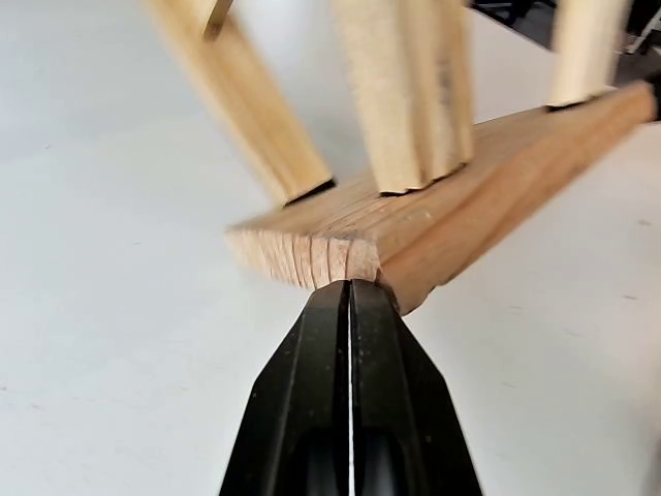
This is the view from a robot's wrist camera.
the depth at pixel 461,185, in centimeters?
11.5 centimeters
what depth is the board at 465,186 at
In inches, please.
4.5 inches
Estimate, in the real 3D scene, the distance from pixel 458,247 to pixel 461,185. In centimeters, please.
2.4 centimeters
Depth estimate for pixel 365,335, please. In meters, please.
0.069 meters
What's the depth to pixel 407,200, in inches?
4.6 inches
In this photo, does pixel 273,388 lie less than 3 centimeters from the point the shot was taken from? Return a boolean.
False
